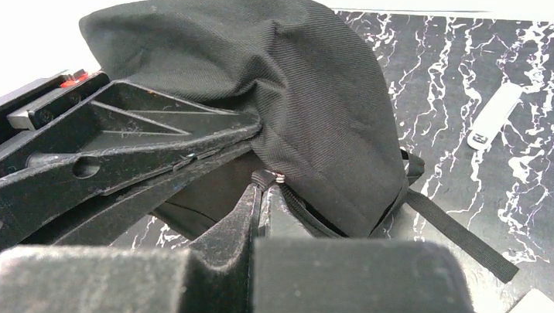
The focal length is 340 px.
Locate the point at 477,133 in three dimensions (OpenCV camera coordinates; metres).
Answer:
(0.289, -0.034, 0.478)

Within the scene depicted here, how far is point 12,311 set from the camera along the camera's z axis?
0.030 meters

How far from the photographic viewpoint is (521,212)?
43.3 cm

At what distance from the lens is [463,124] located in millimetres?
516

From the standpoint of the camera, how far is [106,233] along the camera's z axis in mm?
140

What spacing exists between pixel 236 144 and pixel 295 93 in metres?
0.040

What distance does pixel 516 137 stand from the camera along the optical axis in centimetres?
48.1

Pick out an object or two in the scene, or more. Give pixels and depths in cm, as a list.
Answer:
- small pale tag (494, 114): 47.1 cm
- black strap (459, 236): 44.3 cm

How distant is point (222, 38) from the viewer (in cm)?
16.6

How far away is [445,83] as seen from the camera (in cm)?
56.1

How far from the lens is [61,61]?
626 millimetres

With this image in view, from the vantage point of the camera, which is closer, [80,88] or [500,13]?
[80,88]

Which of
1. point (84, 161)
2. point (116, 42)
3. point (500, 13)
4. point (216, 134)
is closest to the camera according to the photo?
point (84, 161)

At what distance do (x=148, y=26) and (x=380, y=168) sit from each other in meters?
0.161

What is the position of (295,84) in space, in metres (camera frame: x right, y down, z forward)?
(0.009, -0.037, 0.170)

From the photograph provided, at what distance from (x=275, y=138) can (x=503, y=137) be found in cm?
46.5

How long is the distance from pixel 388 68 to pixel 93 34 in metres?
0.526

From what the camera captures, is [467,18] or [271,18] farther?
[467,18]
